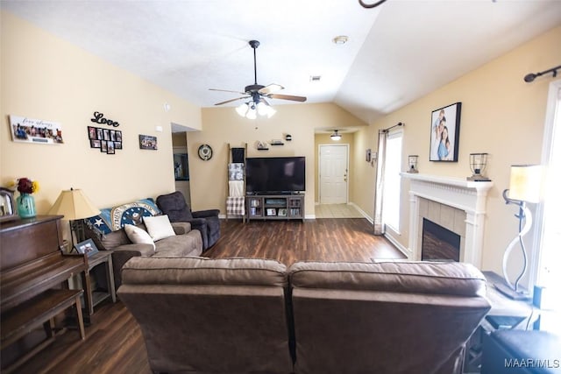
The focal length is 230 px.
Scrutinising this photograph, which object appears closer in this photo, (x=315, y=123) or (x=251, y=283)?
(x=251, y=283)

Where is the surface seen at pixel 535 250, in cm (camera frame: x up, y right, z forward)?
(-47, 185, 168)

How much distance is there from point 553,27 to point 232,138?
17.2ft

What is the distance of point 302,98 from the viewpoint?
296 cm

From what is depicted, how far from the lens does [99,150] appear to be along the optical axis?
2.92 metres

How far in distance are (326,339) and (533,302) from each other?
1470mm

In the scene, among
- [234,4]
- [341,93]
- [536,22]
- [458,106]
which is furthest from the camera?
[341,93]

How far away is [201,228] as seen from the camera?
3.77 meters

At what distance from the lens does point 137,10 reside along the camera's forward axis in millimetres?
2072

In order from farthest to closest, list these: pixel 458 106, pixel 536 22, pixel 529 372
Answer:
pixel 458 106 > pixel 536 22 > pixel 529 372

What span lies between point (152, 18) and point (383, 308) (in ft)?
9.78

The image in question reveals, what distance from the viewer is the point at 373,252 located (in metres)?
3.81

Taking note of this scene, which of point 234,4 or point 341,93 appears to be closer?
point 234,4

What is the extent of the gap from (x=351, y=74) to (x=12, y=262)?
4257mm

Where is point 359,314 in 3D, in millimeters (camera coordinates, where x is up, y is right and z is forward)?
(-650, 403, 1171)

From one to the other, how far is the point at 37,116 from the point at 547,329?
4472 mm

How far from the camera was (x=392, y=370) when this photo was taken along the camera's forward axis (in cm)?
129

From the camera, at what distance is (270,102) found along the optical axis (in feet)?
17.9

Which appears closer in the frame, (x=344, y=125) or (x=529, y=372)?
(x=529, y=372)

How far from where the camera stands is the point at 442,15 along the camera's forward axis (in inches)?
72.4

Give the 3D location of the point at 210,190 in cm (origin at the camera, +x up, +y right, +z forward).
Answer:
(-9, -181, 600)

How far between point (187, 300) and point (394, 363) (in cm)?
119

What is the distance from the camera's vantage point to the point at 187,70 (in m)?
3.46
